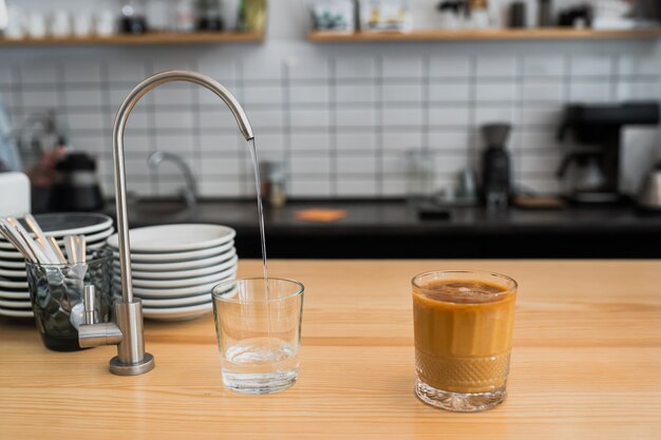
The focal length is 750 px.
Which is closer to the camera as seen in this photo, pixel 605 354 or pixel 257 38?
pixel 605 354

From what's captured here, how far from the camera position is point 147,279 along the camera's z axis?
3.95 ft

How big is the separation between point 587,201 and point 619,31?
2.21ft

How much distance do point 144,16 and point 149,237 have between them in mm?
2046

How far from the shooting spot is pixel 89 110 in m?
3.28

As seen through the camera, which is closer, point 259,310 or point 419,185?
point 259,310

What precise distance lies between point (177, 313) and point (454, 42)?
7.55 feet

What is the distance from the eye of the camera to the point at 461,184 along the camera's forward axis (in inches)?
124

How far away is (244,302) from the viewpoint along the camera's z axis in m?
0.94

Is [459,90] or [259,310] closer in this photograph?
[259,310]

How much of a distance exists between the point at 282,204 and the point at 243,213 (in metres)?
0.25

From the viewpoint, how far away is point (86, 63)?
10.7 ft

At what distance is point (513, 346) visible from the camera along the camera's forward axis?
111 cm

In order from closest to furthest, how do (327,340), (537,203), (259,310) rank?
(259,310)
(327,340)
(537,203)

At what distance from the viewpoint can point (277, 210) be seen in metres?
3.06

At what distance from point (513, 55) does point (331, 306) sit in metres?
2.17

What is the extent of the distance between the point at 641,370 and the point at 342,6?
226cm

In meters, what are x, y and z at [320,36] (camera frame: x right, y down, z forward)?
(-0.04, -0.73, 2.96)

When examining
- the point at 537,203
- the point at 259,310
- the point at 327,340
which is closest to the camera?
the point at 259,310

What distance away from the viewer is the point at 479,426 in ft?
2.80

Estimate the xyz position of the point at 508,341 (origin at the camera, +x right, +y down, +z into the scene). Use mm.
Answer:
(217, 148, 912)

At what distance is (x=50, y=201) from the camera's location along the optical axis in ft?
9.48

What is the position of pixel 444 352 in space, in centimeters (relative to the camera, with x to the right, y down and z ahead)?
(14, 16, 90)
